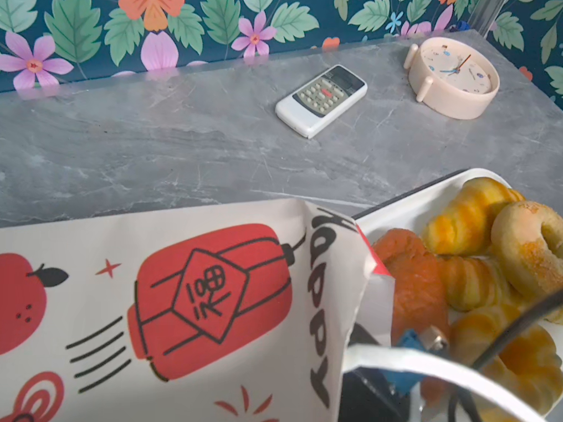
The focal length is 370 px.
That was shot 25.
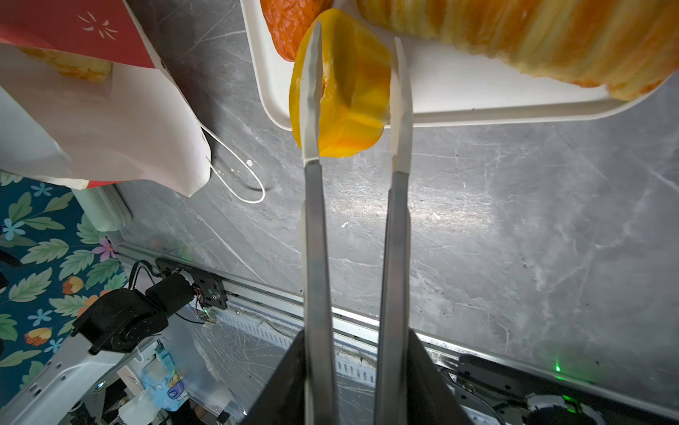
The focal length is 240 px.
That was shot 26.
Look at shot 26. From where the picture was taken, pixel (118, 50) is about 234 mm away.
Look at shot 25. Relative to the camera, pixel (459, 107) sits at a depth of 491 mm.
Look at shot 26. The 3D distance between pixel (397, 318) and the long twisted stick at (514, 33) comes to 167 mm.
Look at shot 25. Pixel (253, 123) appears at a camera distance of 435 mm.
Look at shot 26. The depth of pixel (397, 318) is 84 mm.
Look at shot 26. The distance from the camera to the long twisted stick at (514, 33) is 143 mm.
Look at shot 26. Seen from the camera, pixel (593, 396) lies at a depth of 230 mm.
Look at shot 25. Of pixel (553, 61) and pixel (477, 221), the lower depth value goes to pixel (477, 221).
